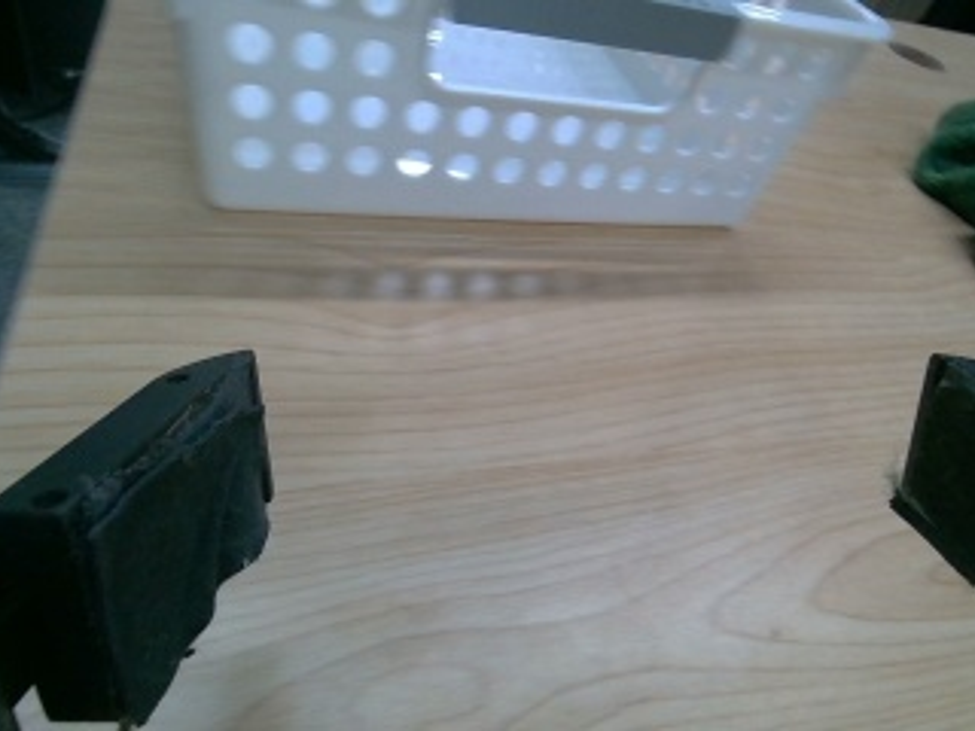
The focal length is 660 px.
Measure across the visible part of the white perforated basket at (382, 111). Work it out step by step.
Actual size ≈ 19.0 cm
Opposite edges: (196, 112), (811, 112)
Apparent size = 811 - 196 = 615 px
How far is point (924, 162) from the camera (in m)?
0.34
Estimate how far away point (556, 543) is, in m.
0.15
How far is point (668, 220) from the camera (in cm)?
24.7
